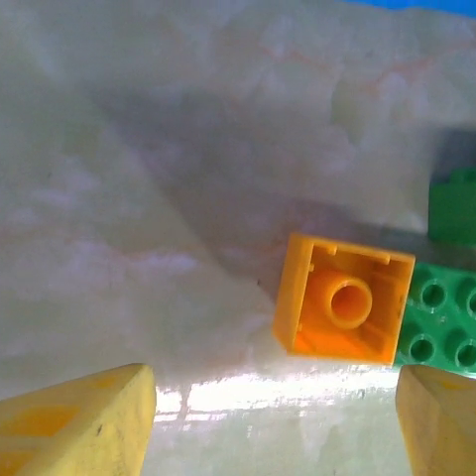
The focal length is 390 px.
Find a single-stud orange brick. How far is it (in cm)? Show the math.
Location: (342, 297)
Endpoints: (280, 290), (401, 313)
Span in pixels = √((401 - 280)² + (313 - 290)²) = 123 px
Physical span ≈ 3.6 cm
Distance = focal length · physical span / span in pixels = 390 · 3.6 / 123 = 11.4 cm
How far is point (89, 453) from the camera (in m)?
0.063
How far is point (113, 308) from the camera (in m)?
0.113
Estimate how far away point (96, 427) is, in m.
0.065
